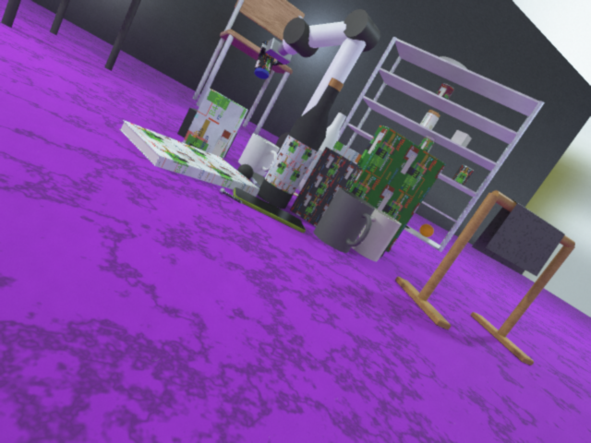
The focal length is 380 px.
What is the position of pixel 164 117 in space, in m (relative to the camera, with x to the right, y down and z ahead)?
(-0.403, -0.321, 1.169)

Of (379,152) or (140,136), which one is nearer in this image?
(140,136)

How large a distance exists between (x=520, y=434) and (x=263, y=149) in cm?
88.0

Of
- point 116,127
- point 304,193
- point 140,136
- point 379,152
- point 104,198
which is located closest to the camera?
point 104,198

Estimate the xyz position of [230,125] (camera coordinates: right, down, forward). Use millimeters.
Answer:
(-158, -231, 917)

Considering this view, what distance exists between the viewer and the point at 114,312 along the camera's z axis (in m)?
0.26

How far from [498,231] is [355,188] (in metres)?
0.37

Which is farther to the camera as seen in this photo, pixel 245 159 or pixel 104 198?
pixel 245 159

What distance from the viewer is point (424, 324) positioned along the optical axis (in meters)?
0.63

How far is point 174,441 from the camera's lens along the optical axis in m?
0.20

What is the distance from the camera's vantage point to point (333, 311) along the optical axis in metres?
0.47

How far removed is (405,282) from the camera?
30.82 inches

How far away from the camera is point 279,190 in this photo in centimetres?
83.7

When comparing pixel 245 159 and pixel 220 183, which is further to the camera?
pixel 245 159

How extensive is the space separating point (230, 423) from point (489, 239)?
66.3 cm

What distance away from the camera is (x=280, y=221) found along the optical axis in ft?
2.43

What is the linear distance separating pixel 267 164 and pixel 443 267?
0.61m

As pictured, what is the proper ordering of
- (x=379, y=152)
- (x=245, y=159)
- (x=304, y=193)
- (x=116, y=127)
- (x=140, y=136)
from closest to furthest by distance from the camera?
(x=140, y=136) → (x=116, y=127) → (x=304, y=193) → (x=379, y=152) → (x=245, y=159)

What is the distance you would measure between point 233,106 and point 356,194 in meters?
0.38

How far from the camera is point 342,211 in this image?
766 mm

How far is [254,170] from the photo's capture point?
111.8 centimetres

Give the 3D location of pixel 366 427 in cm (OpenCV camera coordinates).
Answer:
(5.5, 16.1, 29.6)

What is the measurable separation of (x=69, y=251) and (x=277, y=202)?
0.57 m
